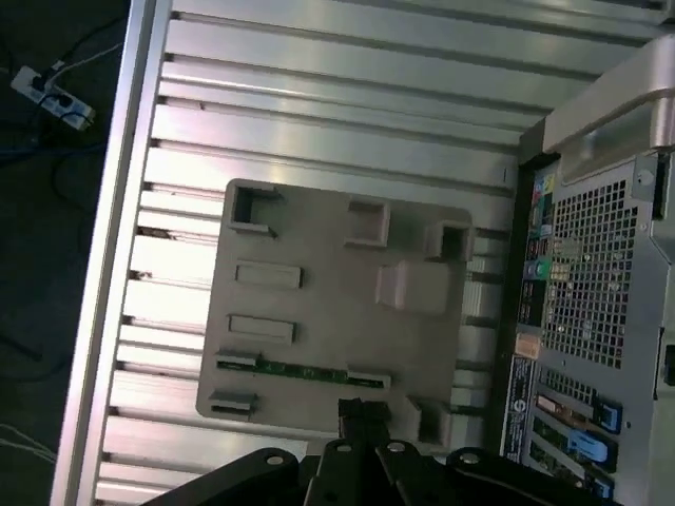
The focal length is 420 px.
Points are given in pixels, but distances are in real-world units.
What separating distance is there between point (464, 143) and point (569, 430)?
24.6cm

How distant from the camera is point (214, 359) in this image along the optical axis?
35.3 centimetres

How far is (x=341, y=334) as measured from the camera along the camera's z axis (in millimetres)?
359

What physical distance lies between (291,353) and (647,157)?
0.921ft

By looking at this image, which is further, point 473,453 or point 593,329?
point 593,329

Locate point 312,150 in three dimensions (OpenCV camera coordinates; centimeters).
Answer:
(-2.1, -9.7, 37.3)

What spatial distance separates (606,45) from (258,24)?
322 mm

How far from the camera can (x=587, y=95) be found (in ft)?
0.885

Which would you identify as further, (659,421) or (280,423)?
(280,423)

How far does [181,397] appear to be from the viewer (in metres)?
0.363

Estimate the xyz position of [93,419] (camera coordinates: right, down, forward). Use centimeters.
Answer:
(-21.1, 13.9, 35.9)

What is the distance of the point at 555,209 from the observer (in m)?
0.319

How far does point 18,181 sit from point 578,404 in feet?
4.694

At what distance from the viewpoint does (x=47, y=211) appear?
3.846 feet

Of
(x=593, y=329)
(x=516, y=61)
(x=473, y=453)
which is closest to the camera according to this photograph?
(x=473, y=453)

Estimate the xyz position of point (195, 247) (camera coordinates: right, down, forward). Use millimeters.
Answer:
(-123, -11, 368)

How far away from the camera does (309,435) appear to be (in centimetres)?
36.3

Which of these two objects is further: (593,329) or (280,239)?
(280,239)

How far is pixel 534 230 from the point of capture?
346 mm

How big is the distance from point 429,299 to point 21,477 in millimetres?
1427

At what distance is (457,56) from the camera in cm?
38.2

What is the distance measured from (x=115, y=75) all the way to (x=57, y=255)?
54.8 cm

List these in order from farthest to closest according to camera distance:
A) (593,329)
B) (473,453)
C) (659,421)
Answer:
(593,329) → (659,421) → (473,453)
